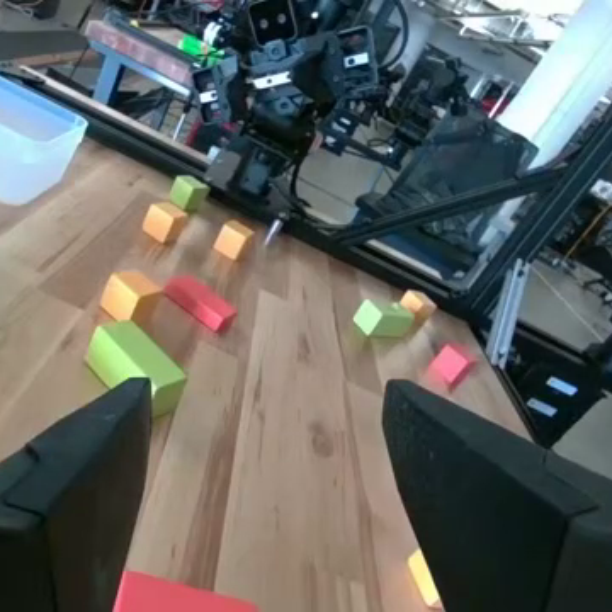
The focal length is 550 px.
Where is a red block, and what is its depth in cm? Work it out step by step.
Position in the image: (196, 298)
Endpoints: (172, 280), (230, 324)
Size in the image = sqrt((230 - 172)^2 + (324 - 280)^2) = 73 px
True size: about 6.4 cm
Distance from the camera = focal length * true size / size in the image = 550 * 6.4 / 73 = 48.2 cm
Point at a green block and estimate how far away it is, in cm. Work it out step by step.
Position in the image: (124, 357)
Endpoints: (96, 330), (174, 408)
Size in the image = sqrt((174 - 96)^2 + (408 - 330)^2) = 110 px
True size: about 6.9 cm
Distance from the camera = focal length * true size / size in the image = 550 * 6.9 / 110 = 34.5 cm
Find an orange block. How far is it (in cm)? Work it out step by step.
Position in the image: (131, 291)
Endpoints: (105, 285), (153, 307)
Size in the image = sqrt((153 - 105)^2 + (307 - 285)^2) = 53 px
True size: about 3.9 cm
Distance from the camera = focal length * true size / size in the image = 550 * 3.9 / 53 = 40.5 cm
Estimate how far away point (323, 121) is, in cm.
59.0
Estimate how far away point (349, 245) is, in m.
0.764
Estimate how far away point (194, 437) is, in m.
0.347
